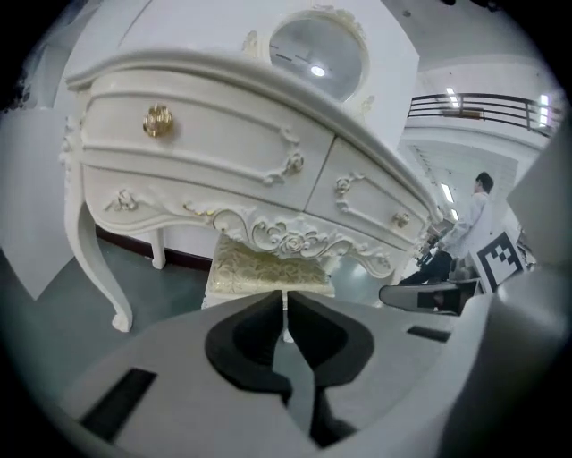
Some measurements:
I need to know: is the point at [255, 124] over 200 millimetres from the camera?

No

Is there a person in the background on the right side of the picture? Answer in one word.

Yes

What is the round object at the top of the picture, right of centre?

It is a mirror in an ornate frame.

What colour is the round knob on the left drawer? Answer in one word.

Gold

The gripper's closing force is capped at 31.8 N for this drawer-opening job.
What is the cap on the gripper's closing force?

31.8 N

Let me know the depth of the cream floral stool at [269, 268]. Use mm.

348 millimetres

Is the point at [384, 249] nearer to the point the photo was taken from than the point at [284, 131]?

No

